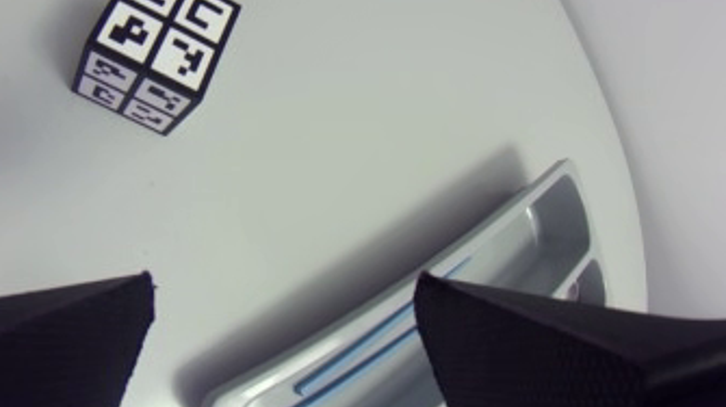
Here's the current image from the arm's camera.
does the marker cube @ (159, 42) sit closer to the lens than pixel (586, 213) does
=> yes
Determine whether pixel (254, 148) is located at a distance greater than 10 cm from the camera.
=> yes
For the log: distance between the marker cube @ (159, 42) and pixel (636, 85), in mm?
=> The distance of the marker cube @ (159, 42) from pixel (636, 85) is about 651 mm.
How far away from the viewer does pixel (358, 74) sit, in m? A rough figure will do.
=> The range from the camera to pixel (358, 74) is 0.35 m.
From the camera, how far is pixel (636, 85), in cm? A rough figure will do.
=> From the viewpoint of this photo, pixel (636, 85) is 62 cm away.
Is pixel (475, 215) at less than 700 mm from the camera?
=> yes
